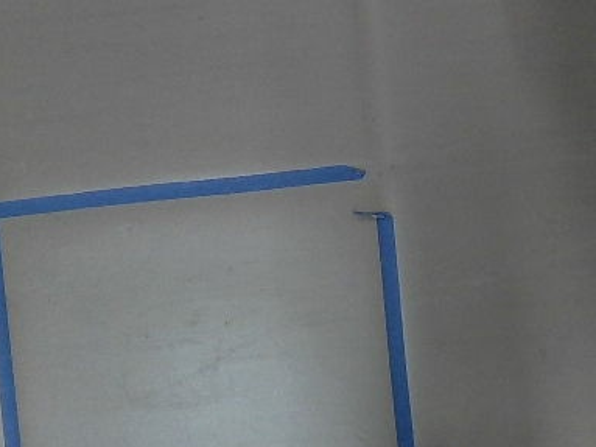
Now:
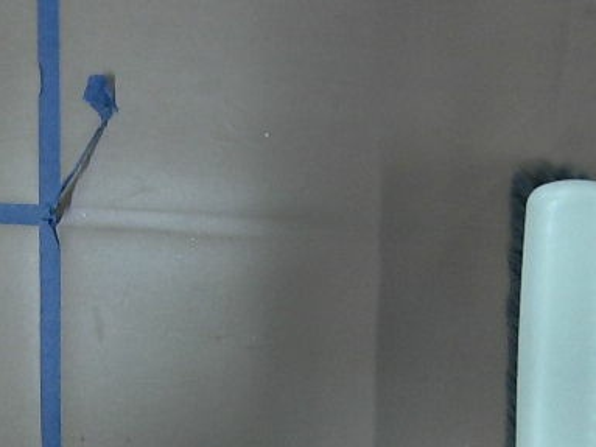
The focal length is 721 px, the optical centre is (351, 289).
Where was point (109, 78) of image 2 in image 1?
out of view
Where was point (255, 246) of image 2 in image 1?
out of view
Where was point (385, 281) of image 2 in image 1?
out of view
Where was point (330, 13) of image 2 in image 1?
out of view
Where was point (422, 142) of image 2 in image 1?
out of view
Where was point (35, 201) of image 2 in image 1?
out of view
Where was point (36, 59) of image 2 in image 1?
out of view
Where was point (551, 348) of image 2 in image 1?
out of view
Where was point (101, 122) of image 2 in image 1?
out of view
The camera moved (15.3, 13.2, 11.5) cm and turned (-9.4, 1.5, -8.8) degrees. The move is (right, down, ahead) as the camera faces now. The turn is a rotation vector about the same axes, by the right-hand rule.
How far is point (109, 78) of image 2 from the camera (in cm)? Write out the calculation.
Match in image 1: out of view, so can't triangulate
Depth ≈ 33.5 cm
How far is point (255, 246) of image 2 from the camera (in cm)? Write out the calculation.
Match in image 1: out of view, so can't triangulate
Depth ≈ 34.6 cm
